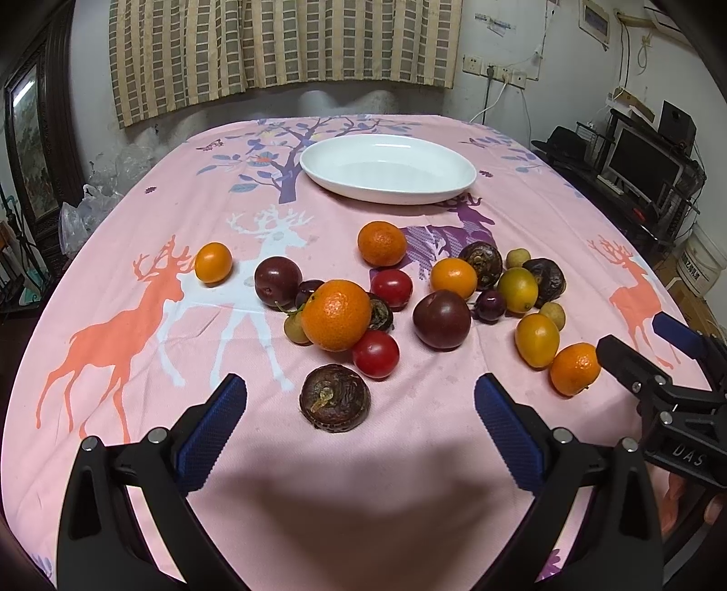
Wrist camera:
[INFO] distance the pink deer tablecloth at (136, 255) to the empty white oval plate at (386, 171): 36.8 cm.
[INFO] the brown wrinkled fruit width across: 4.1 cm.
